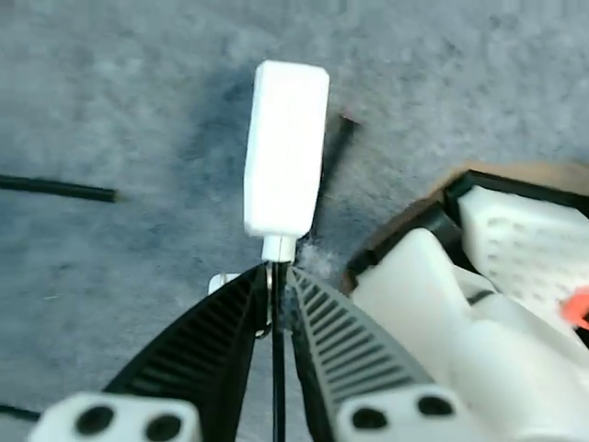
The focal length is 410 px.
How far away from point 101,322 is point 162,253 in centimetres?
4.7

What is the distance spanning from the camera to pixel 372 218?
0.571 feet

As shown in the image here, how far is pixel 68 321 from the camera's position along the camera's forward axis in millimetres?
190

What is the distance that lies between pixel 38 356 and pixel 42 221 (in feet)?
0.238

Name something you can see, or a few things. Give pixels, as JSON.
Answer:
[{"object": "white block", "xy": [285, 147]}]

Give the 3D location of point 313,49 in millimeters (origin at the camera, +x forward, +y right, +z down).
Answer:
(147, 6, -62)

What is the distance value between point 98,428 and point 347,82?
130mm

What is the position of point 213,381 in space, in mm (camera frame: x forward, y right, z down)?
(87, -17, 33)

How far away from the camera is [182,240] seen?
175 millimetres

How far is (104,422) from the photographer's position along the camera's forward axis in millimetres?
72

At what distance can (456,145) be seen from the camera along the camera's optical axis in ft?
0.532

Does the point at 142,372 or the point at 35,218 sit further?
the point at 35,218

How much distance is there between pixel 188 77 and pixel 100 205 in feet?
0.206

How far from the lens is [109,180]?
0.536 ft

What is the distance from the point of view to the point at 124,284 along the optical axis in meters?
0.183

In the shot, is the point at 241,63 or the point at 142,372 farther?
the point at 241,63

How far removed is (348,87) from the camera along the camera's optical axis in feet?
0.502
